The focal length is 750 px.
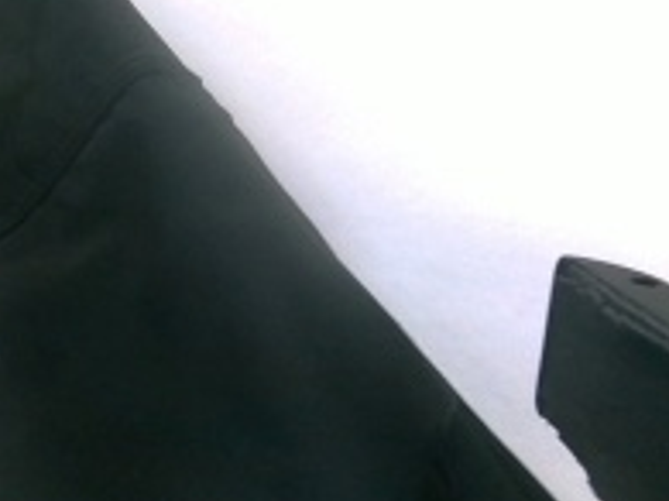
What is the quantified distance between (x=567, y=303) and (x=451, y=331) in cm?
6.6

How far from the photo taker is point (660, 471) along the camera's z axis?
83mm

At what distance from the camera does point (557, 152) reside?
0.656ft

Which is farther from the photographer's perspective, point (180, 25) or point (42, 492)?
point (180, 25)

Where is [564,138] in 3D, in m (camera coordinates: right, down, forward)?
(0.057, -0.028, 0.203)

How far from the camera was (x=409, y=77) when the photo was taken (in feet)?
0.70

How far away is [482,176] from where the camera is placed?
19.2cm

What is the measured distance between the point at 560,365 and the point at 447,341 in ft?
0.20

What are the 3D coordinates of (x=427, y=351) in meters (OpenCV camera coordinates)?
(0.018, 0.021, 0.157)

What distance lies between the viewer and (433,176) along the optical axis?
0.19 m

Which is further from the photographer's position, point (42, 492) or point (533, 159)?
point (533, 159)

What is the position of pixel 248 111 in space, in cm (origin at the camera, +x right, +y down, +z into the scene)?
(-2.3, -3.7, 19.8)

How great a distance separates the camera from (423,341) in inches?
6.25

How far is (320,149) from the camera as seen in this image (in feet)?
0.63

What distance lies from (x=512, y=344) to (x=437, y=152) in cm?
5.6

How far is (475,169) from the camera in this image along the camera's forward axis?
19.3 centimetres

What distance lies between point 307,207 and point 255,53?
0.197 feet

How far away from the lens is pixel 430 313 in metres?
0.17

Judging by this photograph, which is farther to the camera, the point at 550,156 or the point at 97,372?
the point at 550,156

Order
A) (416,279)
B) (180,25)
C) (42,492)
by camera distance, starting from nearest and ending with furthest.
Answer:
1. (42,492)
2. (416,279)
3. (180,25)

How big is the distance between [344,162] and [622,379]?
11.2 centimetres

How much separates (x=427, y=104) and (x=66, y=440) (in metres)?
0.13

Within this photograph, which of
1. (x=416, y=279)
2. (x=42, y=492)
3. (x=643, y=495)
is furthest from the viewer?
(x=416, y=279)
